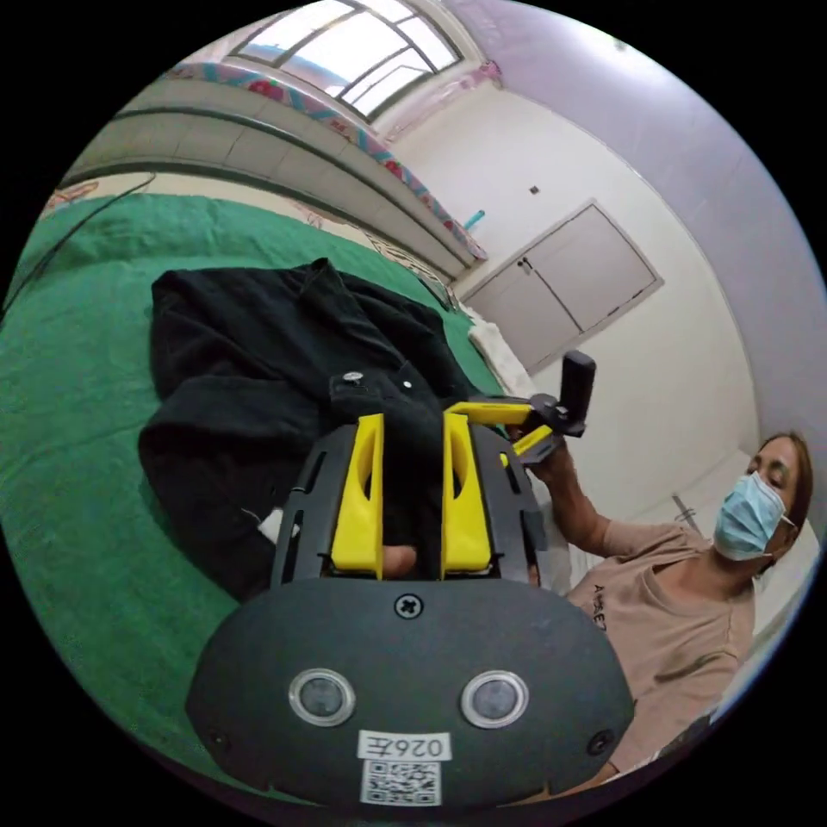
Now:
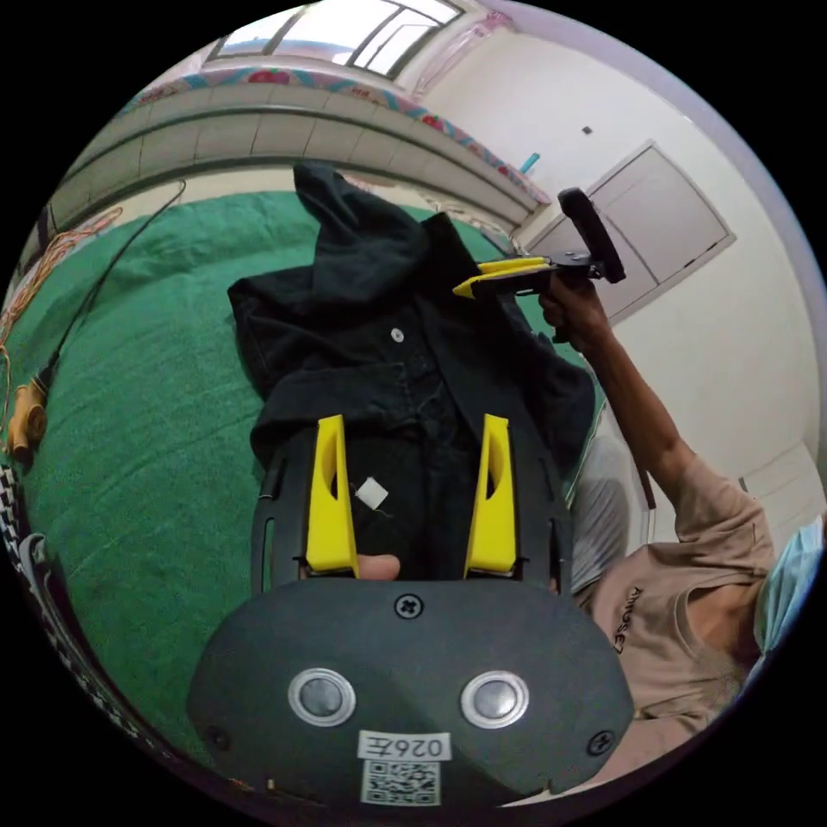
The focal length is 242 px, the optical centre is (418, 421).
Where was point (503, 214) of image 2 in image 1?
[441, 266]
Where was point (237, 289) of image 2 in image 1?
[162, 283]
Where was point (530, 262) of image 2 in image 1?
moved
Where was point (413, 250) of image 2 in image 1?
moved
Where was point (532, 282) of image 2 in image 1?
moved
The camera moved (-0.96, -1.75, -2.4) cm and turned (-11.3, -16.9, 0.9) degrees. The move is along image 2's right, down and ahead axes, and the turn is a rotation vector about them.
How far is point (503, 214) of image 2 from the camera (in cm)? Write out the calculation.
In image 1: (441, 266)
Lens distortion: too large to triangulate
Depth: about 153.0 cm
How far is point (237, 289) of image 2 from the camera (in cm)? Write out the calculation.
In image 1: (162, 283)
Lens distortion: too large to triangulate
Depth: about 17.1 cm
